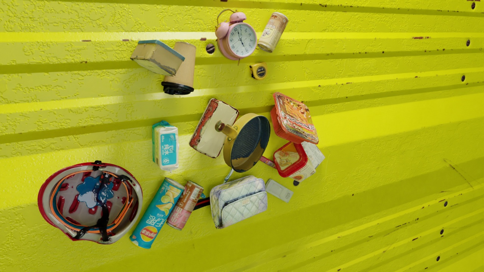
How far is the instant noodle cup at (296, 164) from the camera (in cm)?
122.2
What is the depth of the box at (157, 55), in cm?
88.8
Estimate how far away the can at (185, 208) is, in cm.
107.1
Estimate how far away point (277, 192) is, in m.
1.264
